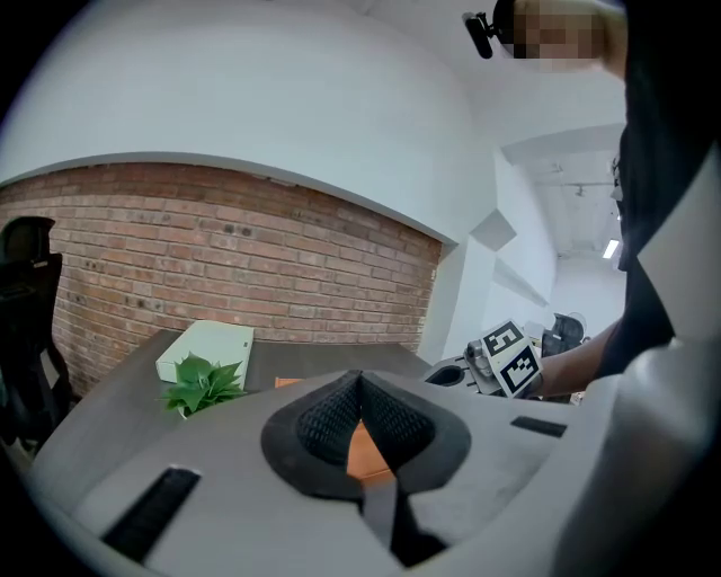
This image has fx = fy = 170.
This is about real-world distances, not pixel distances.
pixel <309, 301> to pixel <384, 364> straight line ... 44.3 centimetres
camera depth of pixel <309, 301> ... 74.9 centimetres
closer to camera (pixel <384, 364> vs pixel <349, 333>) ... pixel <384, 364>
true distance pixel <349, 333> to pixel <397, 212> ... 63.3 centimetres
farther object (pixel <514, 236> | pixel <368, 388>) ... pixel <514, 236>
